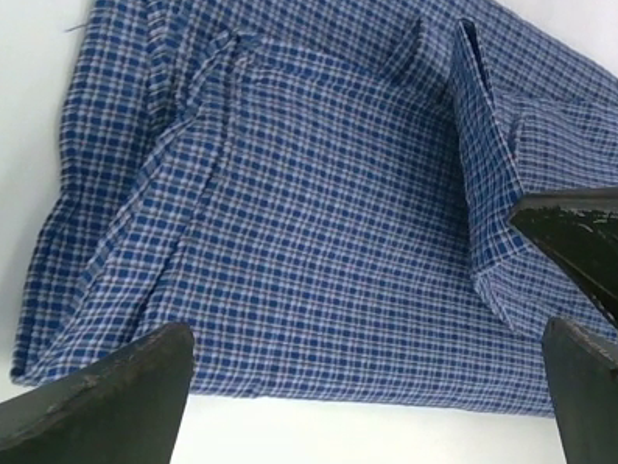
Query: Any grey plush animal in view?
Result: no
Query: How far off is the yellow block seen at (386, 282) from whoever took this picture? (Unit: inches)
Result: I'd need a view that shows the yellow block, and this one doesn't.
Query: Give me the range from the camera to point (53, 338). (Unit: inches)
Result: 8.9 inches
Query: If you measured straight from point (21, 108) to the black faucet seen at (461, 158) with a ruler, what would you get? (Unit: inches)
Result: I can't tell, because I don't see any black faucet.
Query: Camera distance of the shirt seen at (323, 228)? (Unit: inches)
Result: 11.5 inches
